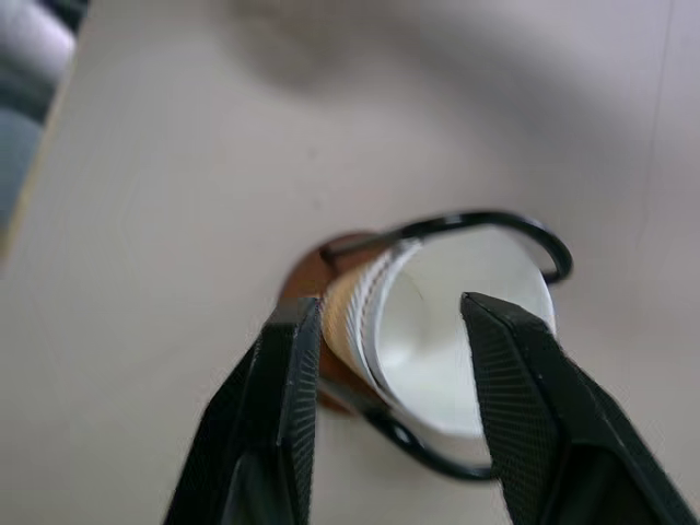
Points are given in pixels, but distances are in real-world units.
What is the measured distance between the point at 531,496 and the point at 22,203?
0.799 ft

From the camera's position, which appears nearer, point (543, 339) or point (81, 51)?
point (543, 339)

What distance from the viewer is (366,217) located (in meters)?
0.268

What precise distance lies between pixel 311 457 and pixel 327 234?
19.1 cm

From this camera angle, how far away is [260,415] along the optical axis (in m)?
0.063

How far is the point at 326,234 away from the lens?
0.259m

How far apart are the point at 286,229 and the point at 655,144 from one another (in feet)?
1.105

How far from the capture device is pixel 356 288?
16.4cm

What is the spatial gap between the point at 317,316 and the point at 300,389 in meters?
0.026

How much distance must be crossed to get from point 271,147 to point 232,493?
0.221 metres

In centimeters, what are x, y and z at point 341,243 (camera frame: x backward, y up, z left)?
(-25.7, 1.1, 0.2)

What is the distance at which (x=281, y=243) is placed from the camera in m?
0.249

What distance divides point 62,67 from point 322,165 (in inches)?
5.64

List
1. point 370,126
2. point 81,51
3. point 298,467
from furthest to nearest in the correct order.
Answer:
point 370,126 → point 81,51 → point 298,467

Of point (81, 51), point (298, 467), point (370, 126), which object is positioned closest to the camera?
point (298, 467)

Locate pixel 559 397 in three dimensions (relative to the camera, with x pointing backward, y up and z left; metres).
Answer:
(-0.063, -0.020, -0.032)

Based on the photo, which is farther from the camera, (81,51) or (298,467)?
(81,51)

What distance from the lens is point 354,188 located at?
0.876 ft

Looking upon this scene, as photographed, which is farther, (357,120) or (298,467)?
(357,120)

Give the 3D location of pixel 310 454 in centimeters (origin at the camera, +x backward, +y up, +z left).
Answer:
(-7.5, -3.3, 0.6)

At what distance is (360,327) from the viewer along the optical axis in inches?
6.09

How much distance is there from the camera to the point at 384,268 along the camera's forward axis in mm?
154

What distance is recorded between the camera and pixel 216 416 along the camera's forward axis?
6.5 cm
